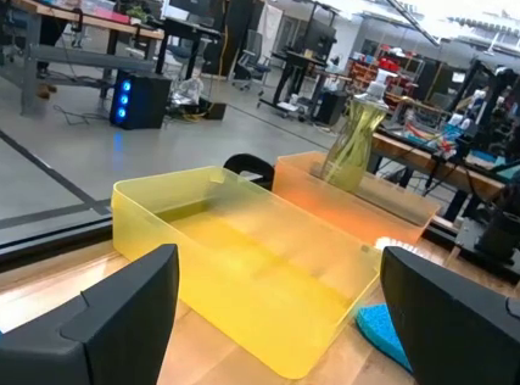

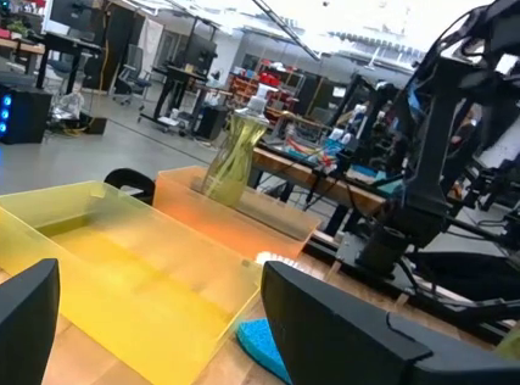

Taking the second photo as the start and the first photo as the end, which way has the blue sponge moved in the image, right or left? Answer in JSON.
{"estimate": "right"}
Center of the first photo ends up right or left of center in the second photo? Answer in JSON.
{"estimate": "left"}
